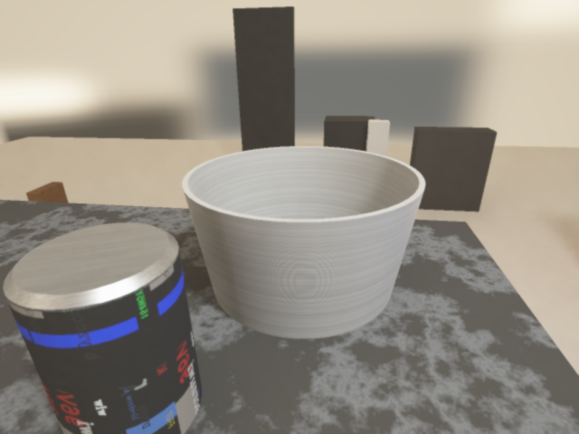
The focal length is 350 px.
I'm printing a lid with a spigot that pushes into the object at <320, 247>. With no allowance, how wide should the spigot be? roughly 189 mm
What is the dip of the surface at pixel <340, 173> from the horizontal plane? roughly 82°
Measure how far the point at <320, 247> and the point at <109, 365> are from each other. roughly 127 mm
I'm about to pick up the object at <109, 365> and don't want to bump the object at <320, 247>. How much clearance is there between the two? roughly 40 mm
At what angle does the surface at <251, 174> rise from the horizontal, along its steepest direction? roughly 82°
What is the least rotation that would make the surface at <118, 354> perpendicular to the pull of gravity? roughly 90°
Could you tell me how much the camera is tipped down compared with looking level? roughly 24°
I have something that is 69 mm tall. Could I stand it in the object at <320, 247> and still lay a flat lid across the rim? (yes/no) yes
